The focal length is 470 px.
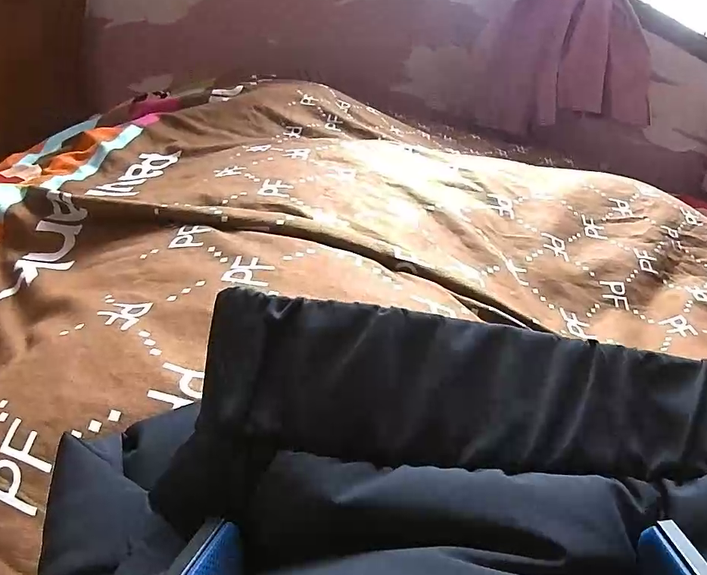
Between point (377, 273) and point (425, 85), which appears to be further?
point (425, 85)

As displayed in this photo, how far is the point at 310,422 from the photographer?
0.113 metres

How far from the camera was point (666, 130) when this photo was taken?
103.1 centimetres

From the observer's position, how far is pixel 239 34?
1.036 m

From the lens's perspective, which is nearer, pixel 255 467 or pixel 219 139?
pixel 255 467

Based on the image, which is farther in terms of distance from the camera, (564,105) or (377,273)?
(564,105)

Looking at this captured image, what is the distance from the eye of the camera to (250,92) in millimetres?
769

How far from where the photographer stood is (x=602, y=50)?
3.009ft

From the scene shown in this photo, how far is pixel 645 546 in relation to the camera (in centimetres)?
8.3

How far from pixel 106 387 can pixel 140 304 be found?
67 millimetres

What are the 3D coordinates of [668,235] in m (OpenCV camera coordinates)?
(0.352, -0.078, 0.447)

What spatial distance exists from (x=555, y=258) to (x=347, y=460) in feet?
1.169

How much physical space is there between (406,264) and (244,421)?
20.5 centimetres

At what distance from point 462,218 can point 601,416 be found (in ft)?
1.023

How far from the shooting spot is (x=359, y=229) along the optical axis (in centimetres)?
34.1

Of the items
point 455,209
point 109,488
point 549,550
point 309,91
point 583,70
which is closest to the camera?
point 549,550

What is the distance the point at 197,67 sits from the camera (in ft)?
3.520

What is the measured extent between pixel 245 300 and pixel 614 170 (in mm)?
1222

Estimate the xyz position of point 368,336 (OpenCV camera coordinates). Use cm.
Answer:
(0.4, 1.3, 12.0)

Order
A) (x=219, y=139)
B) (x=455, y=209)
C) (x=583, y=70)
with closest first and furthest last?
(x=455, y=209), (x=219, y=139), (x=583, y=70)

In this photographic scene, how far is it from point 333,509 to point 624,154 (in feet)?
4.129

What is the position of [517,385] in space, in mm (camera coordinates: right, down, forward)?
(44, 26, 118)

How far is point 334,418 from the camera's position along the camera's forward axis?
0.371 ft
